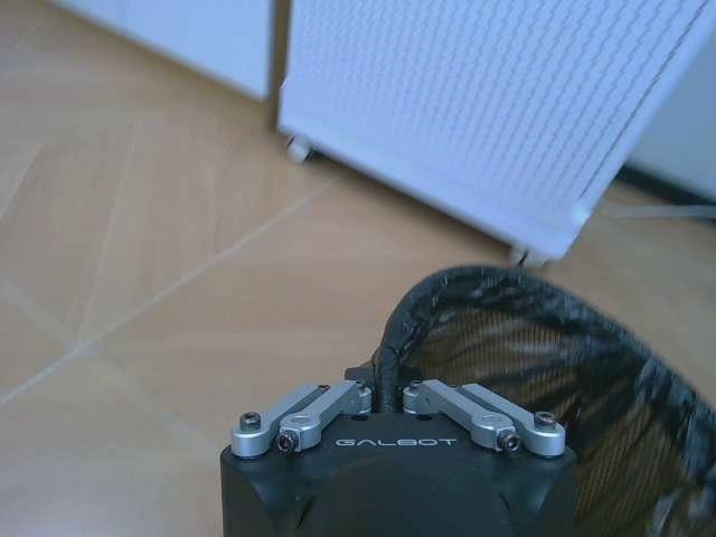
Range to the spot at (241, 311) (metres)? It's 0.570 m away.
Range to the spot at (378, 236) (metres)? It's 0.765 m away.
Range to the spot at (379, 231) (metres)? It's 0.778 m away.
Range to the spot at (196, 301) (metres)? It's 0.568 m away.
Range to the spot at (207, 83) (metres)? It's 1.067 m away.
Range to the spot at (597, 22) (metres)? It's 0.516 m away.
